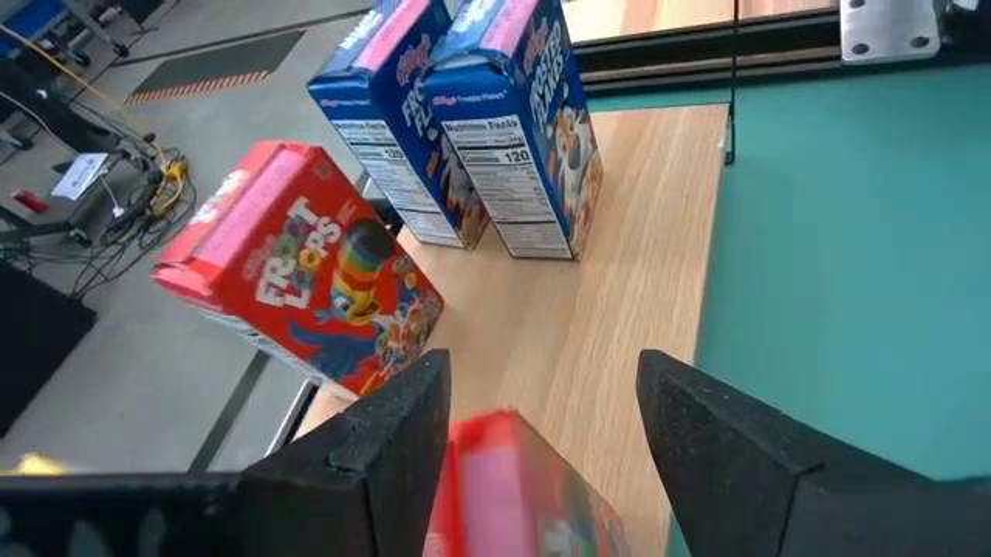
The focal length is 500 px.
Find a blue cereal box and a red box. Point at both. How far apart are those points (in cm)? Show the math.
Blue cereal box: pixel (504, 82), depth ≈ 18.9 cm
Red box: pixel (287, 262), depth ≈ 19.6 cm
Gap across the image ≈ 10.8 cm
Depth gap = 19.6 − 18.9 = 0.7 cm
Straight-line distance = √(gap across the image² + depth gap²) = √(10.8² + 0.7²) = 10.8 cm
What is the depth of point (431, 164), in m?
0.260
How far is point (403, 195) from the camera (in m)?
0.280
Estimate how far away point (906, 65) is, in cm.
32.1
